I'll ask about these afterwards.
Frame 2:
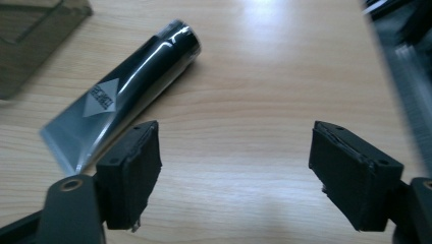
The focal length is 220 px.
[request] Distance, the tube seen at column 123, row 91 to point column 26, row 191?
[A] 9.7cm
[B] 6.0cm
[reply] [A]
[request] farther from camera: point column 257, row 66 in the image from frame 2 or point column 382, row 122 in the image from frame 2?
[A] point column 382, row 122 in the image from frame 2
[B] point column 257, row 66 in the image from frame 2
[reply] [B]
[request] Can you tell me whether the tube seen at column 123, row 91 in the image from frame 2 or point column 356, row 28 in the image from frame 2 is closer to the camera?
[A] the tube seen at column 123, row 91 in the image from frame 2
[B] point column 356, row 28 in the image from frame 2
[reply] [A]
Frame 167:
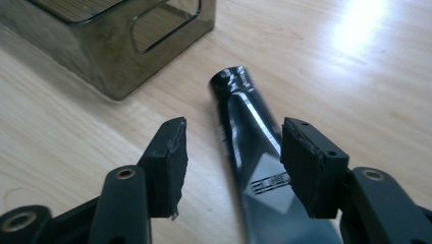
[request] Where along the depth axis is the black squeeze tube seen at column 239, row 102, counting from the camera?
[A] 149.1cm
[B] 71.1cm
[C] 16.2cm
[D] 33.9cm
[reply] [C]
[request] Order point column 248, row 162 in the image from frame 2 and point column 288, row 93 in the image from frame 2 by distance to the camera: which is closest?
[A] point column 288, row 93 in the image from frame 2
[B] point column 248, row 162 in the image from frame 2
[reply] [B]
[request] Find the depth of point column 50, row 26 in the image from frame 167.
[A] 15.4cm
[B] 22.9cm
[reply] [A]
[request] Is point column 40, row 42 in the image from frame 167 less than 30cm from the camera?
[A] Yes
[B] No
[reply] [A]
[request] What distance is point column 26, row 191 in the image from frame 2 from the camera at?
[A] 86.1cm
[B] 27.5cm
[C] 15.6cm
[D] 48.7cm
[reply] [C]
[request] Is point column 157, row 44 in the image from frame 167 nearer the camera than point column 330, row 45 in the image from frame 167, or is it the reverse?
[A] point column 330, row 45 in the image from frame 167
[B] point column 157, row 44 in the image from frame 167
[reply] [B]
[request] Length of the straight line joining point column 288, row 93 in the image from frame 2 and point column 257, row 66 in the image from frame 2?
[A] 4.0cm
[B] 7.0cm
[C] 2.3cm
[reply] [A]
